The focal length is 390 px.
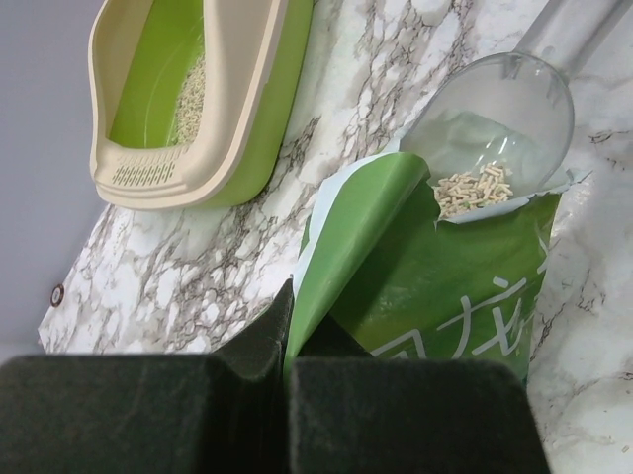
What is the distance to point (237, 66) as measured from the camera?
368mm

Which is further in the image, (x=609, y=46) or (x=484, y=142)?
(x=609, y=46)

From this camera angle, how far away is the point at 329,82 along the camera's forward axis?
1.429ft

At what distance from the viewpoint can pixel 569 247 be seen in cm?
27.1

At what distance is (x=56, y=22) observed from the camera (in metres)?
0.507

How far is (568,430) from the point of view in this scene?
0.247m

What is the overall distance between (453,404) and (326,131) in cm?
41.1

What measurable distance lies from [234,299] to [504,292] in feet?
1.101

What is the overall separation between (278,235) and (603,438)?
31.6 centimetres

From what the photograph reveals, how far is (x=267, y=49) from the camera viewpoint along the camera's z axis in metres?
0.378

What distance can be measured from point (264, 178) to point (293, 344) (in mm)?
364

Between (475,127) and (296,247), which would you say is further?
(296,247)

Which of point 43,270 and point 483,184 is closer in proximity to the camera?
point 483,184

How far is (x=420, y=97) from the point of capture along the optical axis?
0.367 metres

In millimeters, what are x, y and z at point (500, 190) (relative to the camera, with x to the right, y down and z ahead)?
(73, -21, 154)

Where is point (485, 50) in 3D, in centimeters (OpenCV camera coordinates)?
(14.8, -17.0, 34.1)

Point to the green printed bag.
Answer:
(435, 276)

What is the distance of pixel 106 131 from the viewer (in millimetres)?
502
